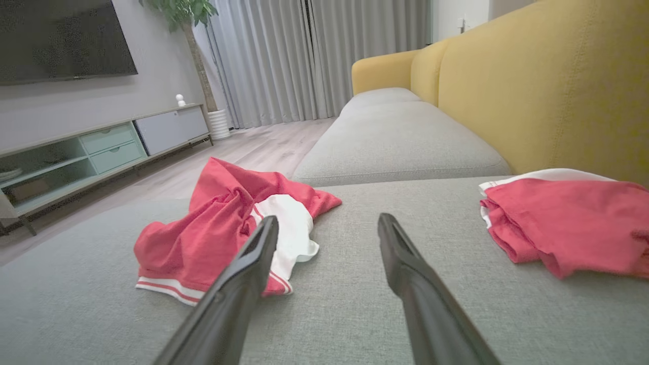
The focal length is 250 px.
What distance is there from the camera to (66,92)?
1851 mm

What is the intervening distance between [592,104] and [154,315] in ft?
2.41

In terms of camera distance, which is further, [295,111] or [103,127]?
[295,111]

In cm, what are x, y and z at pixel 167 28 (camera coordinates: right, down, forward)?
(-182.2, -201.5, 280.0)

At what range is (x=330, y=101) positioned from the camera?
3583 millimetres

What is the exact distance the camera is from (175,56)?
2.91 metres

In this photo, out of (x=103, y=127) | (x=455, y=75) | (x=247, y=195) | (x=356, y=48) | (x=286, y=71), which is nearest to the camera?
(x=247, y=195)

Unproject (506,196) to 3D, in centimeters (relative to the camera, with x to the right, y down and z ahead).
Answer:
(20.5, -0.7, 27.6)

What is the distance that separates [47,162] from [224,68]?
2.65 meters

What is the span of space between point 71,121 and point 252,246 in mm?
2747

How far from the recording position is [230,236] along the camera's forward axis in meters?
0.24

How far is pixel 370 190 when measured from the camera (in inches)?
16.66

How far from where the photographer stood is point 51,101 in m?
1.76

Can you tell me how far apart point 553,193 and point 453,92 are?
1.05 meters

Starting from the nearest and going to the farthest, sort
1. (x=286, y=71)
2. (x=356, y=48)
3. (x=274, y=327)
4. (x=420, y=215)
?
1. (x=274, y=327)
2. (x=420, y=215)
3. (x=356, y=48)
4. (x=286, y=71)

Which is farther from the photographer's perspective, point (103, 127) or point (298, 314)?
point (103, 127)

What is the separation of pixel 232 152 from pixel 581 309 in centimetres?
270.3

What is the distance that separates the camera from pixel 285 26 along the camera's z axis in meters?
3.26

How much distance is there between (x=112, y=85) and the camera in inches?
86.61

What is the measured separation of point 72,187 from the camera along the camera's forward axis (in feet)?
5.35

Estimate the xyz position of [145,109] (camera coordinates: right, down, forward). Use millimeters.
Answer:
(-1839, -959, 2512)

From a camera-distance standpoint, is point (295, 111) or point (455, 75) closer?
point (455, 75)

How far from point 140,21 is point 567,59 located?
11.468 ft
